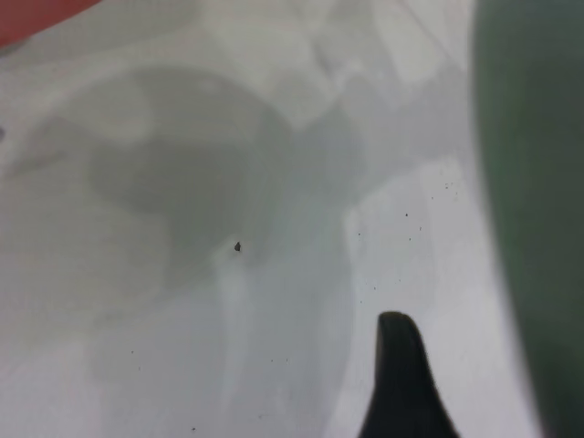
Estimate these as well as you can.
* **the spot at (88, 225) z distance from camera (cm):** 22.3
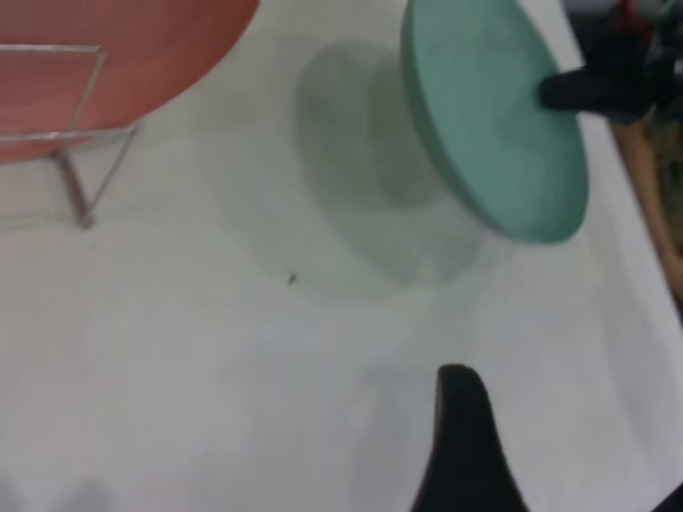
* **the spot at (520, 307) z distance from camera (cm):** 54.3
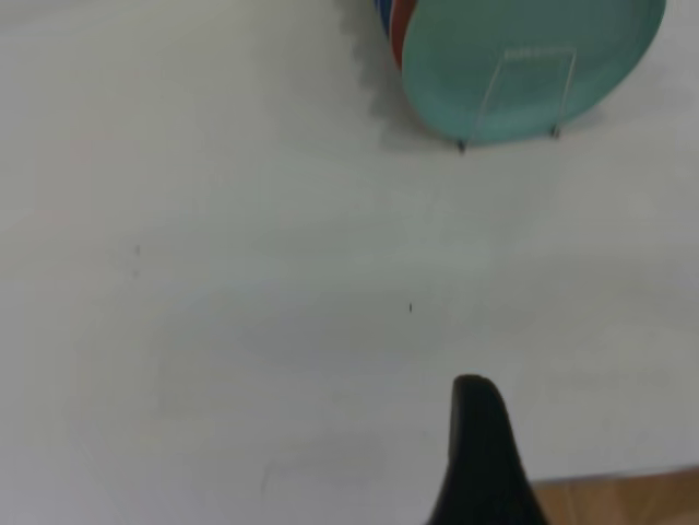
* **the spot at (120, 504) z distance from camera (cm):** 43.2
